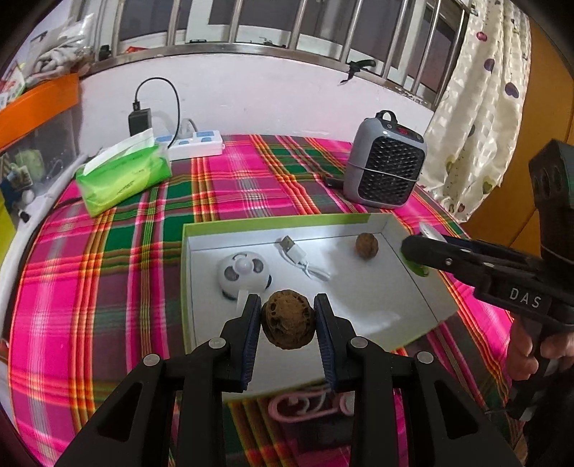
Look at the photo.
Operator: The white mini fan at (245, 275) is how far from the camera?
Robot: ~17.6 centimetres
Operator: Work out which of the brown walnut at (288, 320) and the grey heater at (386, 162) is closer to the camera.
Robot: the brown walnut
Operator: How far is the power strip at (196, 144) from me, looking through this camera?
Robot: ~33.1 centimetres
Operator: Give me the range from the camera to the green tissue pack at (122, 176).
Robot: ~22.4 centimetres
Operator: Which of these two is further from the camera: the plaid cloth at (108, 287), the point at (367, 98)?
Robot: the point at (367, 98)
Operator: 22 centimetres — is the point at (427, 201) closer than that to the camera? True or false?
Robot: false
